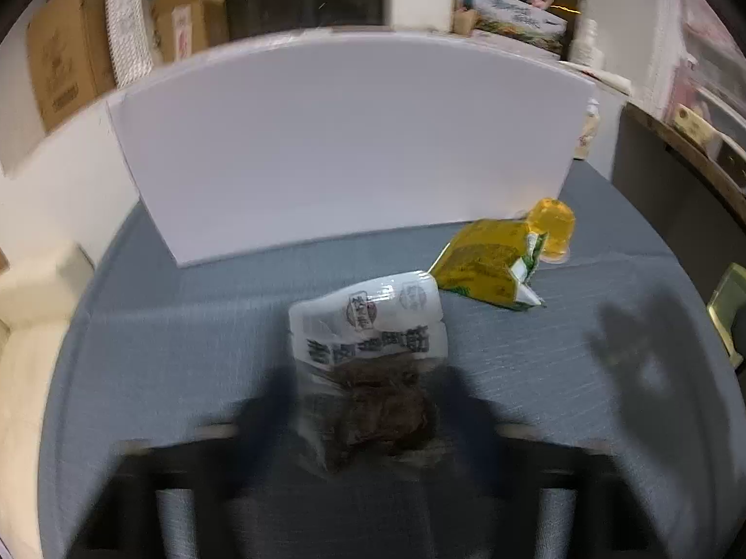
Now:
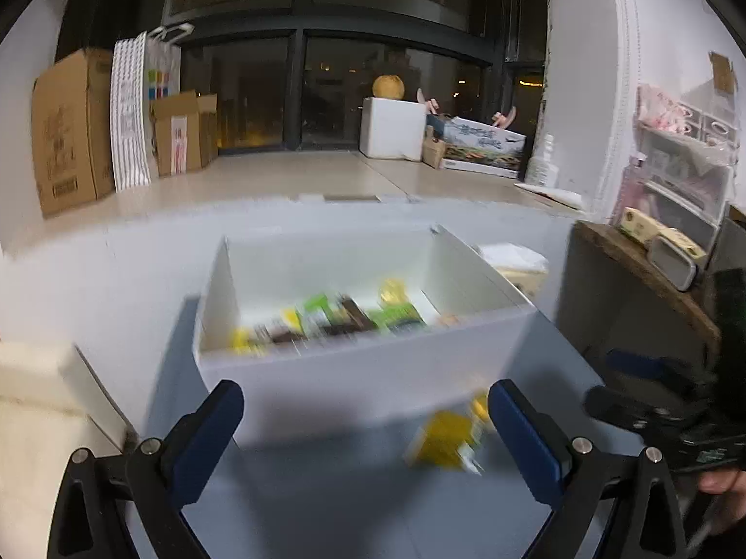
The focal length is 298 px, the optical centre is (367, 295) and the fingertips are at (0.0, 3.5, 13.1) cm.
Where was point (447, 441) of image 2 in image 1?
[486, 250]
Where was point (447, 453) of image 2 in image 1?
[492, 268]
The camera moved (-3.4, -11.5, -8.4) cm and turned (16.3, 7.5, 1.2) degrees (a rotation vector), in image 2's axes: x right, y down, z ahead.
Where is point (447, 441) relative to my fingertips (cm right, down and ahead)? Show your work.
Match in image 1: (486, 250)
Lens distortion: too large to triangulate
Depth by eye ≈ 23.8 cm
Right of the camera ≈ 7.1 cm
Down from the camera ≈ 13.1 cm
Offset = (right, down, depth) − fingertips = (7.1, 13.1, 23.8) − (0.0, 3.5, 13.1) = (7.1, 9.6, 10.7) cm
Between the fingers? no
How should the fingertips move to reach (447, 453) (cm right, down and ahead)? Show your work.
Match in image 1: (492, 268)
Lens distortion: too large to triangulate
Depth by eye ≈ 23.1 cm
Right of the camera ≈ 7.1 cm
Down from the camera ≈ 14.0 cm
Offset = (right, down, depth) − fingertips = (7.1, 14.0, 23.1) − (0.0, 3.5, 13.1) = (7.1, 10.5, 10.0) cm
Between the fingers? no
